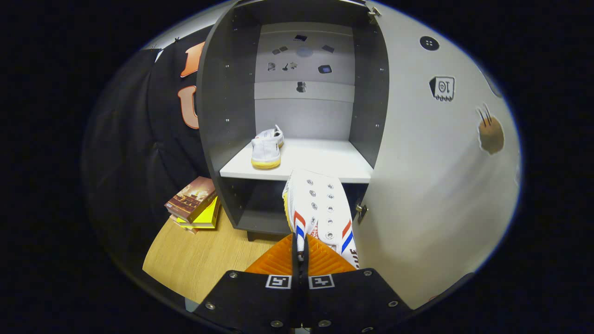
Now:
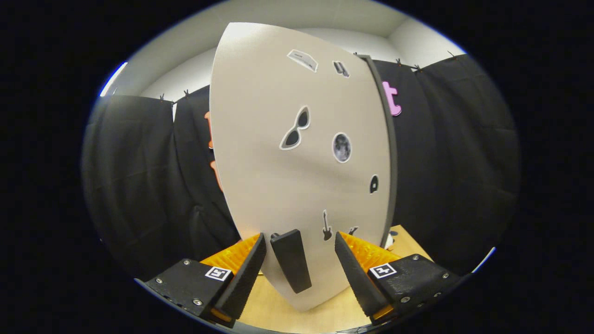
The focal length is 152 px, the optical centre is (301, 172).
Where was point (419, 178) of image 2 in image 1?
hidden
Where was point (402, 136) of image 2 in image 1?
hidden
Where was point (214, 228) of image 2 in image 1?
[171, 168]
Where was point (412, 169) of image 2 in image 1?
hidden
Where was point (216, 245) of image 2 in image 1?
[174, 190]
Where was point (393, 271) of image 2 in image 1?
on the gripper
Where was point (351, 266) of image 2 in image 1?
on the gripper
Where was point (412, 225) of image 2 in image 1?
hidden
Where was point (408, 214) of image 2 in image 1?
hidden
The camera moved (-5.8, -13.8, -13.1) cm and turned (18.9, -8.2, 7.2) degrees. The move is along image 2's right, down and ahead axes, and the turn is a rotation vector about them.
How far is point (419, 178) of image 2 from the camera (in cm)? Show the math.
In image 1: hidden, so can't triangulate
Estimated depth: about 74.5 cm
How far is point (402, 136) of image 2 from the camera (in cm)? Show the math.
In image 1: hidden, so can't triangulate
Estimated depth: about 72.2 cm
